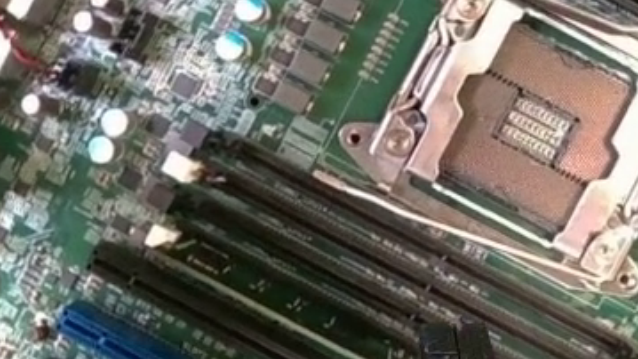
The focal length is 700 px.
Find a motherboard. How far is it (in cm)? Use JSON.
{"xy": [413, 50], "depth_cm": 21.1}
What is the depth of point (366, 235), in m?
0.212
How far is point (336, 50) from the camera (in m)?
0.208
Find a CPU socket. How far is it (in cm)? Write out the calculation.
Pixel: (539, 121)
Opposite edges: (478, 237), (587, 10)
Span in pixels = sqrt((587 - 478)**2 + (237 - 10)**2) = 252 px
Actual span ~ 7.5 cm
Distance = focal length * actual span / span in pixels = 700 * 7.5 / 252 = 20.8 cm
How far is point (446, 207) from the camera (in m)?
0.210
